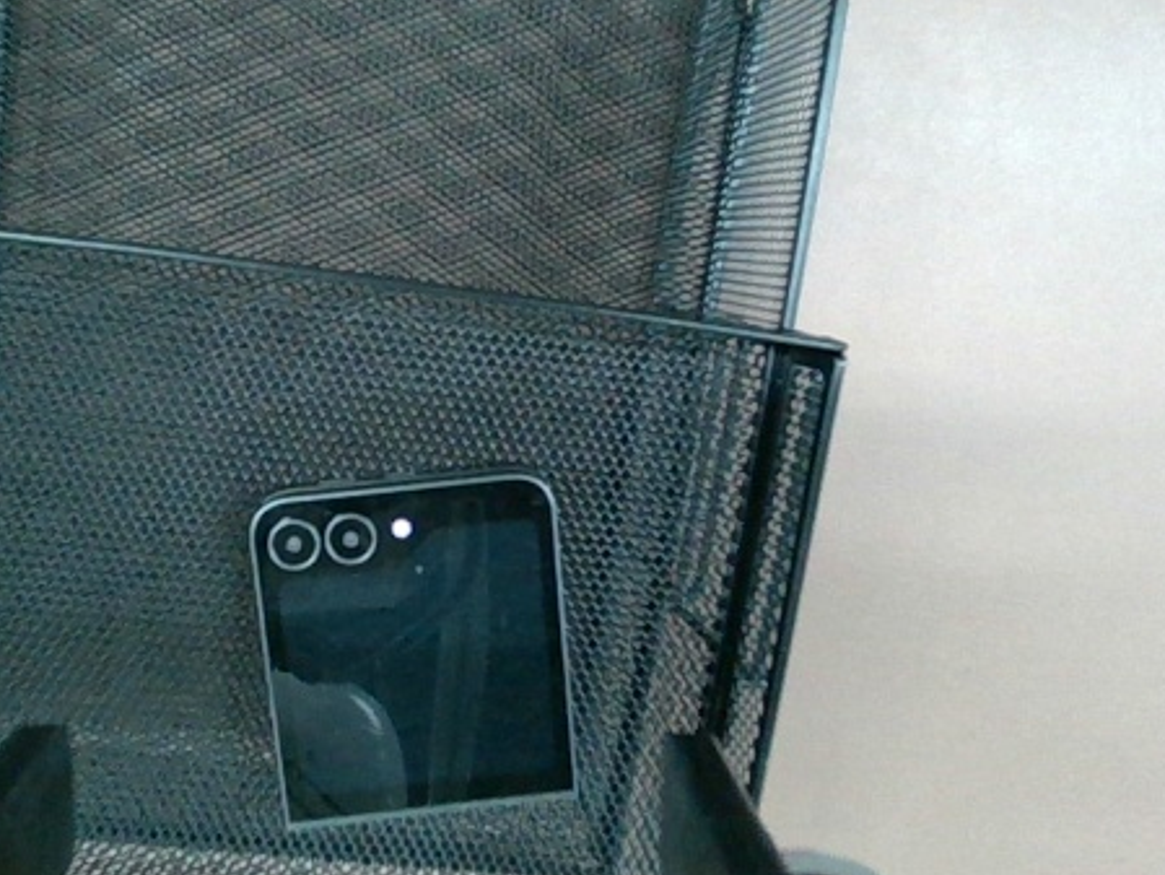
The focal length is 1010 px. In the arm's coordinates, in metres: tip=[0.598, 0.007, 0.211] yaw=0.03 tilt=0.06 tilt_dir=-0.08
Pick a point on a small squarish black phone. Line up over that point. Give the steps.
Small squarish black phone: at (416, 650)
Spot straight below the gripper: (374, 610)
Offset right in the picture ≈ 0.010 m
Offset up in the picture ≈ -0.010 m
Picture right, in the arm's axes = (cos(yaw), sin(yaw)) = (cos(0.03), sin(0.03)) = (1.000, 0.030)
Picture up, in the arm's axes = (-sin(yaw), cos(yaw)) = (-0.030, 1.000)
Move = offset right · picture right + offset up · picture up = 0.010 · (1.000, 0.030) + (-0.010) · (-0.030, 1.000) = (0.010, -0.010) m
New position = tip + move = (0.598, 0.007) + (0.010, -0.010) = (0.608, -0.003) m
Distance to move = √(0.010² + (-0.010)²) = 0.014 m
Lined up before moving (within 0.02 m)? 0.014 < 0.02, so yes
